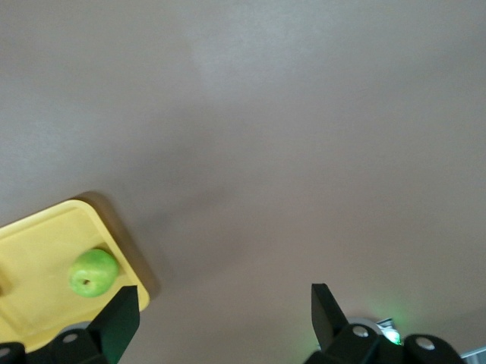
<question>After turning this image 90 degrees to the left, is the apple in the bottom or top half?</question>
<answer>Bottom</answer>
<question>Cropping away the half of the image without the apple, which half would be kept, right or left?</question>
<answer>Left</answer>
